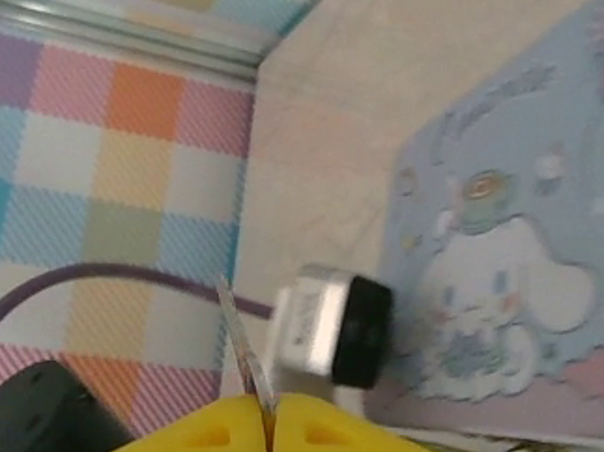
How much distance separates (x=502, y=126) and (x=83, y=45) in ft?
2.34

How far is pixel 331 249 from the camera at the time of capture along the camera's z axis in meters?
0.58

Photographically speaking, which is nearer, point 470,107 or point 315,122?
point 470,107

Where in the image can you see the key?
(249, 355)

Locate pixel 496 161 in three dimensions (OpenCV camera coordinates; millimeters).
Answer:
(66, -23, 255)

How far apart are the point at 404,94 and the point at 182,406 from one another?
48.6cm

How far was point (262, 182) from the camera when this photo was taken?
0.78 m

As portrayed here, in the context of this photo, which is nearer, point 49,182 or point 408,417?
point 408,417

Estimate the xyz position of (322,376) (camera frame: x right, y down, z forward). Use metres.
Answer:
(0.007, 0.053, 0.270)

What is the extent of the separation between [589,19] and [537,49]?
0.087 ft

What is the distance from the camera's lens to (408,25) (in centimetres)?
52.8

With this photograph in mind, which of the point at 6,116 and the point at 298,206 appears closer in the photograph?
the point at 298,206

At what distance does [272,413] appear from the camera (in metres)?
0.09

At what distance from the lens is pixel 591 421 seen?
0.613 ft

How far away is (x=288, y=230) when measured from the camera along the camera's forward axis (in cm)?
68.0

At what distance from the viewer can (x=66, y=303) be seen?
804mm

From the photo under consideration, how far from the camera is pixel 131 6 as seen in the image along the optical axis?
0.82 m

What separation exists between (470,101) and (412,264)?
0.07 meters
